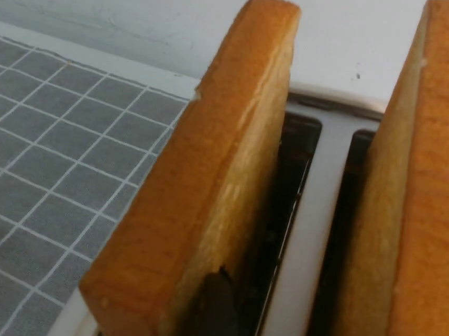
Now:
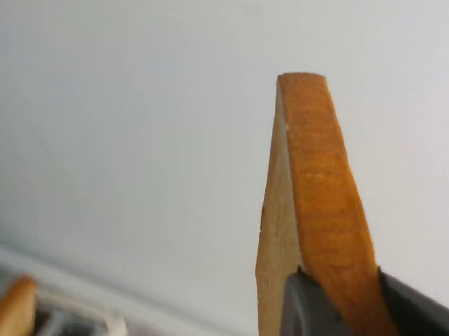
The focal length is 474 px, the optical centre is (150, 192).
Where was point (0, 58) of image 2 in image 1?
out of view
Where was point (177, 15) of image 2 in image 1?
out of view
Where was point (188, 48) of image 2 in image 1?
out of view
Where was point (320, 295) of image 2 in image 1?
on the gripper
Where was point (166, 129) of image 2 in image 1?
out of view
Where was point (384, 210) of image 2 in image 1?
out of view
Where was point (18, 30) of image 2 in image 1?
out of view
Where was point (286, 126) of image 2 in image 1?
moved
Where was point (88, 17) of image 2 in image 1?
out of view
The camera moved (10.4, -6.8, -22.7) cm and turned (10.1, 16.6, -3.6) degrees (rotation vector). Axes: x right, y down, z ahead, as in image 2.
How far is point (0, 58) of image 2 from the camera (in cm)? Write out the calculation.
In image 1: out of view, so can't triangulate
Depth by eye ~ 54.1 cm
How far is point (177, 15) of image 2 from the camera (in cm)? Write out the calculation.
In image 1: out of view, so can't triangulate
Depth by eye ~ 44.0 cm
